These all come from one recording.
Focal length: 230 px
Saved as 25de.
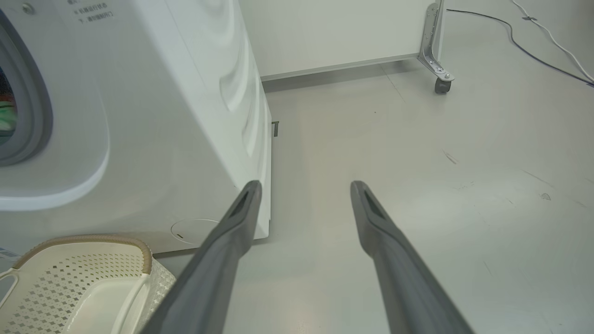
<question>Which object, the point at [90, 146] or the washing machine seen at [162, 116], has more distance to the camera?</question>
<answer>the point at [90, 146]</answer>
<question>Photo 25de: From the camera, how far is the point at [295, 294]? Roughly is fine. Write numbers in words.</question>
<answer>forty-two centimetres</answer>
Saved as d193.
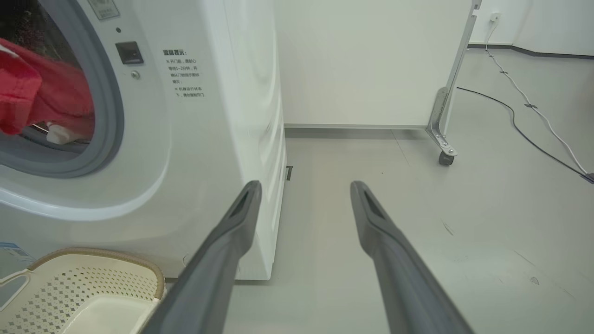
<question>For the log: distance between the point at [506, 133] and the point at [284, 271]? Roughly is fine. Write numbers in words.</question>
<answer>one hundred eighteen centimetres</answer>
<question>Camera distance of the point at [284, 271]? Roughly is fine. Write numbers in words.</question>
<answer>fifty-four centimetres</answer>
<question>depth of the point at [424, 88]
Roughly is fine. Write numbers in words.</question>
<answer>eighty-one centimetres</answer>
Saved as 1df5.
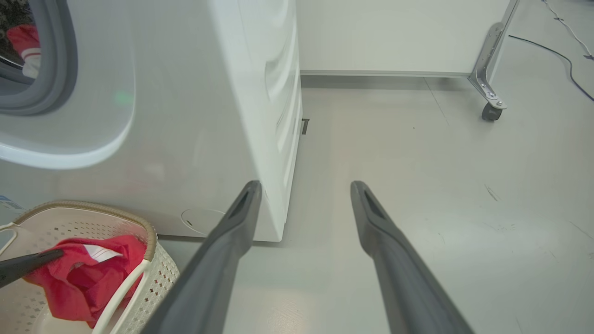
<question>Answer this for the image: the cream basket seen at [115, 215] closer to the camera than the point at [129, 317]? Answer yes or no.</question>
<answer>no</answer>
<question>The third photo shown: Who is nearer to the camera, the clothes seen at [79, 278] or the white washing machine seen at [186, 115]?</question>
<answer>the white washing machine</answer>
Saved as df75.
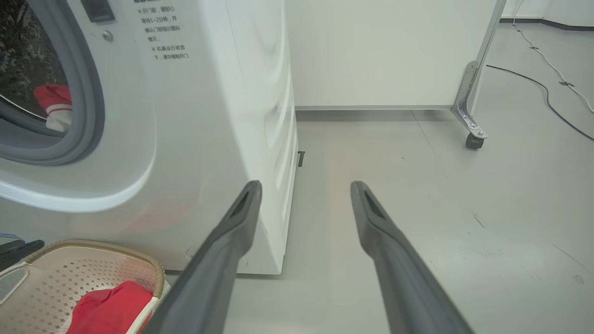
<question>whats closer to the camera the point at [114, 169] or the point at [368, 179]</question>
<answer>the point at [114, 169]</answer>
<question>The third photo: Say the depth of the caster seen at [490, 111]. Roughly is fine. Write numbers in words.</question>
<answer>sixty-six centimetres</answer>
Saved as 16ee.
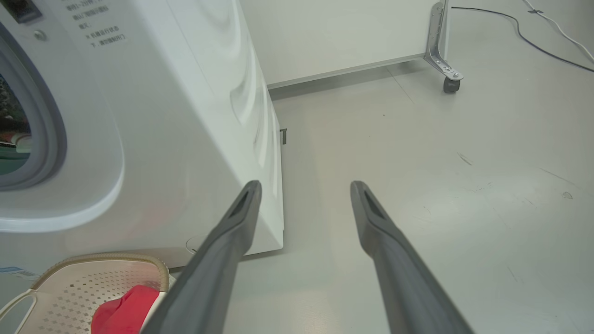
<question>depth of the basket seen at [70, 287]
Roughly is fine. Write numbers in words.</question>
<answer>forty-two centimetres</answer>
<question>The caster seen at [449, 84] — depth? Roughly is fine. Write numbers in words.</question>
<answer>seventy-two centimetres</answer>
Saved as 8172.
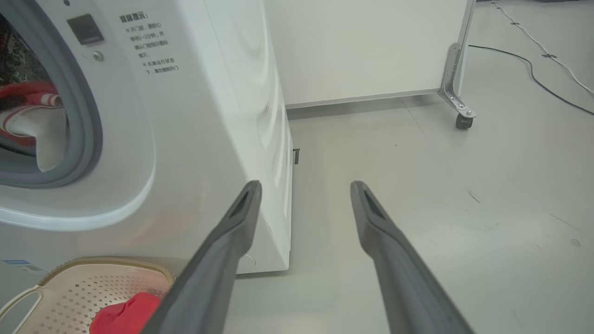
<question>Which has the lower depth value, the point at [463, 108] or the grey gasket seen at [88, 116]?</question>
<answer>the grey gasket seen at [88, 116]</answer>
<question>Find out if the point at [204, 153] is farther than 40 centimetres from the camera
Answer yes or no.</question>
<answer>no</answer>
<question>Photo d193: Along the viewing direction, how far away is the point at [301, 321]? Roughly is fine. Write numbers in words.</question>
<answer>forty-six centimetres</answer>
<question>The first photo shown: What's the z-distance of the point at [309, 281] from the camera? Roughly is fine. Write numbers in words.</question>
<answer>forty-three centimetres</answer>
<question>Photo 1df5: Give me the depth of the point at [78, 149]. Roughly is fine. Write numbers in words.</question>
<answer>thirty-one centimetres</answer>
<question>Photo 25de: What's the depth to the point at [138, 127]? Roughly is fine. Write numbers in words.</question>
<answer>twenty-five centimetres</answer>
